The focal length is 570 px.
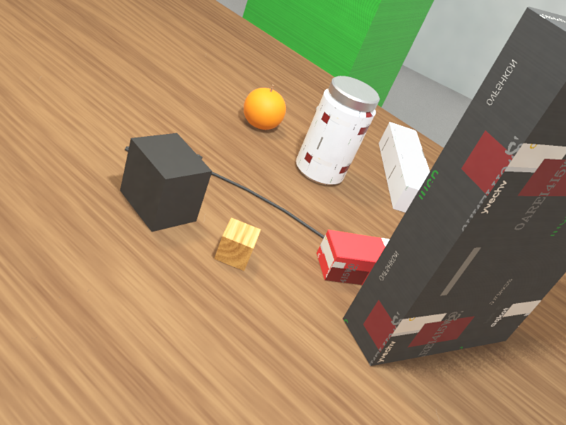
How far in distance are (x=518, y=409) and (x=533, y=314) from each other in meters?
0.165

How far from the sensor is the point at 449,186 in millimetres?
443

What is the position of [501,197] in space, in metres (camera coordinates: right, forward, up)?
(0.162, 0.421, 0.011)

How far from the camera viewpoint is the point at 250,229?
0.574m

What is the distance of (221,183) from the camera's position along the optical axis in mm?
677

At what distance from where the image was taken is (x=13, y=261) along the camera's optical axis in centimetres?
48.6

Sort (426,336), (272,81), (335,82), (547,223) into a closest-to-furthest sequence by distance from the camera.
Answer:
(547,223) → (426,336) → (335,82) → (272,81)

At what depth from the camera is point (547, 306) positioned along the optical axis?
2.319ft

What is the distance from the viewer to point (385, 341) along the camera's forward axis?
51.0cm

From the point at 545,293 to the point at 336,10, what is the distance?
1.351 m

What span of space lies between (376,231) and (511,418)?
0.857 feet

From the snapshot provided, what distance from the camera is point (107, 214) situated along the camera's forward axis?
569 mm

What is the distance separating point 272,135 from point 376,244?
266 millimetres

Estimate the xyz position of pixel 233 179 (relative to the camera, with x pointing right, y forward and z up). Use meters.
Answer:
(-0.061, 0.692, 0.040)

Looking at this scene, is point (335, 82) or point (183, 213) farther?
point (335, 82)

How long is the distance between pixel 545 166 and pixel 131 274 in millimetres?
359

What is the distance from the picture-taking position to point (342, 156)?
72.2 cm

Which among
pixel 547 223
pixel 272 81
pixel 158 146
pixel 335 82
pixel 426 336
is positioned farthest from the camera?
pixel 272 81

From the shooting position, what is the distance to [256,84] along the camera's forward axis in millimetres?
925

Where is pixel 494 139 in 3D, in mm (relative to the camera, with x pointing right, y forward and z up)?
(151, 406, 52)

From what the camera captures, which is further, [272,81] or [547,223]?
[272,81]

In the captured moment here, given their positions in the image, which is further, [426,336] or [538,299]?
[538,299]

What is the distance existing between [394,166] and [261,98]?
0.691ft
